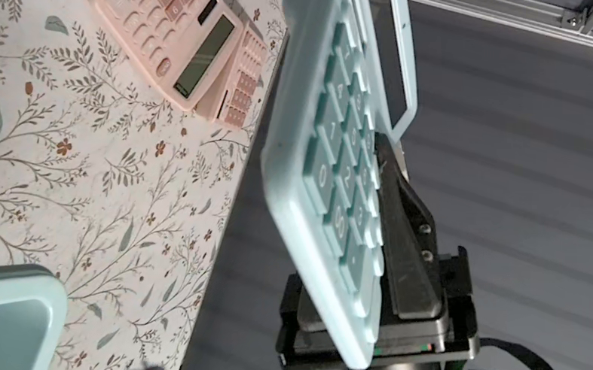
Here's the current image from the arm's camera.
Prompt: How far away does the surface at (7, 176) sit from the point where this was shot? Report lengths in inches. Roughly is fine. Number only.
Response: 17

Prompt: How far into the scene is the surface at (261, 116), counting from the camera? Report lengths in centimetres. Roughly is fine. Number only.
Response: 80

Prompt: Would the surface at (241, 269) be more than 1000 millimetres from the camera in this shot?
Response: No.

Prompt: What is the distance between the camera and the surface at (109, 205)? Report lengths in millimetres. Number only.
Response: 539

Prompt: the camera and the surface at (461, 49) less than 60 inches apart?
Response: Yes.

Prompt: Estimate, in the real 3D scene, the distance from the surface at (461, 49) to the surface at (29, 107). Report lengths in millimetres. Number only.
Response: 582

